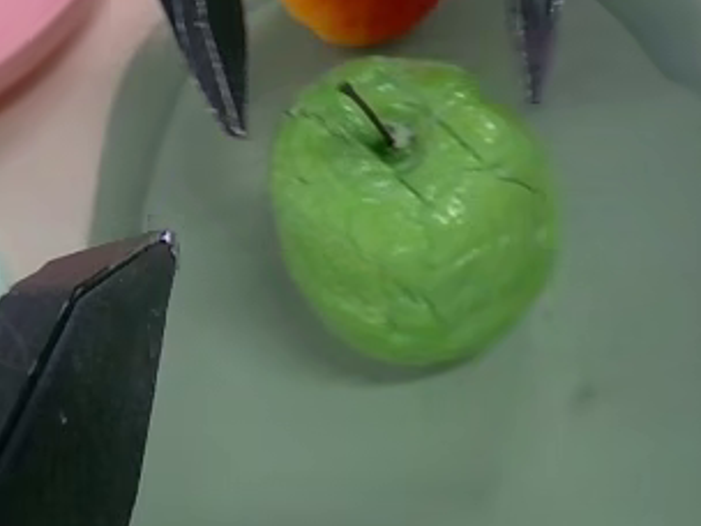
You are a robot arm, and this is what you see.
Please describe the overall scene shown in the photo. A wrinkled green apple with a dark stem rests on a pale grey-green surface, with dark, pointed gripper fingers positioned around it. Part of a rounded orange-red object is visible at the top edge, and a portion of a pink object appears in the upper left corner.
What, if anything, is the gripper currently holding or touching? Nothing
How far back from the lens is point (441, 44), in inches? 11.9 in
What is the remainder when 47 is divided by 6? The remainder when 47 is divided by 6 is 5.
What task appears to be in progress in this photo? Reaching to pick up an apple
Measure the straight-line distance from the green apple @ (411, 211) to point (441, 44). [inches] 5.0 in
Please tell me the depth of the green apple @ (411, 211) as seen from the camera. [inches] 7.6 in
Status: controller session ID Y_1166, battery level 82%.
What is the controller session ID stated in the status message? Y_1166
